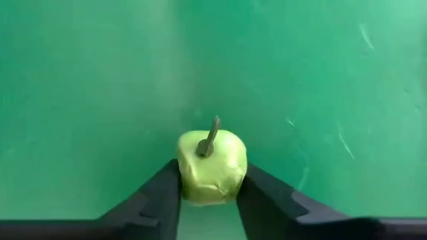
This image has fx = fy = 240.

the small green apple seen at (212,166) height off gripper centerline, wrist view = 1.3 centimeters up
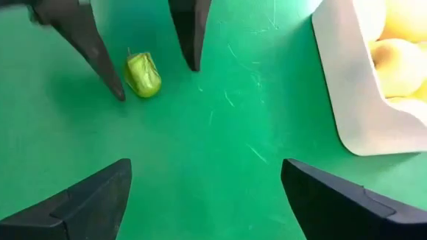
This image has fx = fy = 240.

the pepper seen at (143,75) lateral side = Left
